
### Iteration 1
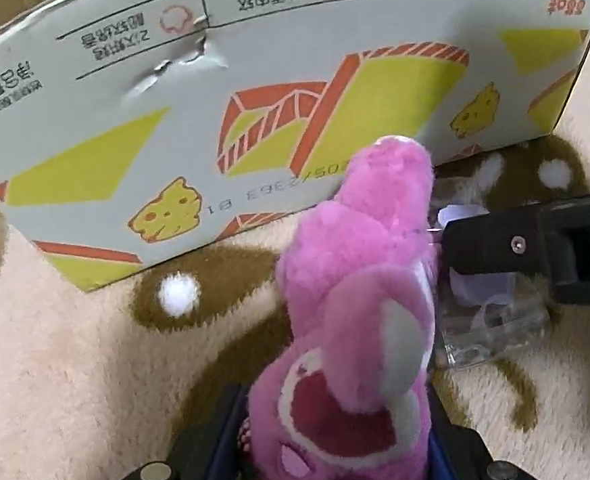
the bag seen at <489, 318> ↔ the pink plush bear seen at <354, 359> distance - 83 mm
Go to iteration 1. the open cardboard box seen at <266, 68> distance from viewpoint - 108 mm

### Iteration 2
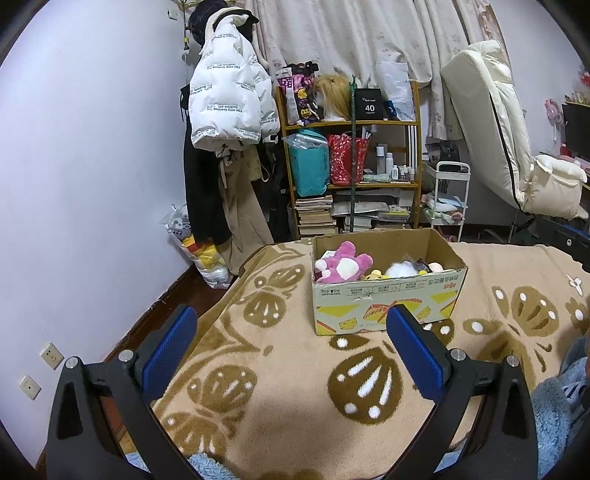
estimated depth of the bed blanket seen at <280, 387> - 274 mm
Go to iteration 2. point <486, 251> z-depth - 463 mm
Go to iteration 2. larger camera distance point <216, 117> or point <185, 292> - Point <185, 292>
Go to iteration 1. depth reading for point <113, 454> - 128 mm
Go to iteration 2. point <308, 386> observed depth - 269 mm
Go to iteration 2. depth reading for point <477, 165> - 856 mm
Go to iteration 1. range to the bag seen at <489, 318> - 136 mm
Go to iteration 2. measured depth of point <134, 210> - 859 mm
